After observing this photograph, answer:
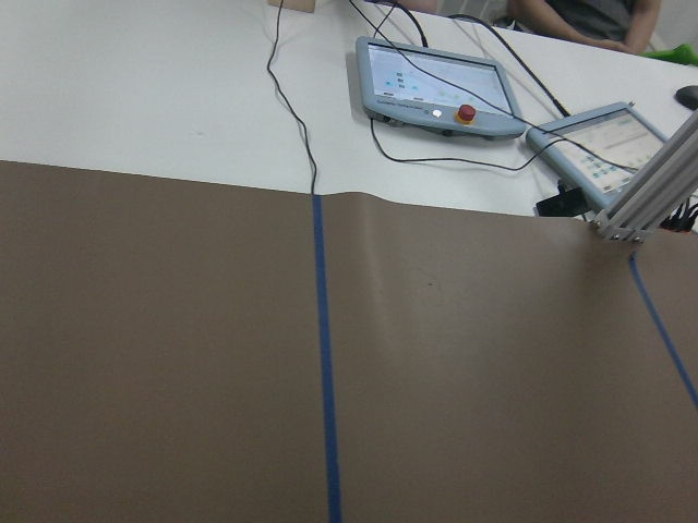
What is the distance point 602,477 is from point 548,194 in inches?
20.09

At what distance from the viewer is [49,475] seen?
36.8cm

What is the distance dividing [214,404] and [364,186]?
438 millimetres

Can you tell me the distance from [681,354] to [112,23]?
0.972 metres

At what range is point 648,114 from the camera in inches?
42.76

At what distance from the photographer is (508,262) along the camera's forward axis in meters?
0.593

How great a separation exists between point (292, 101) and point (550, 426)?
2.061 ft

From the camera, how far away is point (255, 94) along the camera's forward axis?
32.85 inches

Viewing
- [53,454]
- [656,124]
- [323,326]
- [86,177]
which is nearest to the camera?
[53,454]

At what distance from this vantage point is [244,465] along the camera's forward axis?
1.317 feet

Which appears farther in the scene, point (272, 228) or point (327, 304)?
point (272, 228)

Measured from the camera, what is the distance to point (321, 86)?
887 millimetres

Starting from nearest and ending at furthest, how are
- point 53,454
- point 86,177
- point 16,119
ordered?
point 53,454 → point 86,177 → point 16,119

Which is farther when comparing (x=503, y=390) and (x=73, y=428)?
(x=503, y=390)

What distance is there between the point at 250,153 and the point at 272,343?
1.249 ft

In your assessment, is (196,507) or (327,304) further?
(327,304)

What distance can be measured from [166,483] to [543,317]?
40.6 cm

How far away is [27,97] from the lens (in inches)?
28.21

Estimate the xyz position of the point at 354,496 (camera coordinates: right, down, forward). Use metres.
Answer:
(0.004, 0.186, 0.406)

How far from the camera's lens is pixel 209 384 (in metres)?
0.433

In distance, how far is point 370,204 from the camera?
0.595 meters

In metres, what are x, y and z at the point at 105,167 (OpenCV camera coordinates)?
(-0.326, -0.130, 0.676)

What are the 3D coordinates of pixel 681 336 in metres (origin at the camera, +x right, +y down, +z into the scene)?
(0.384, 0.083, 0.585)
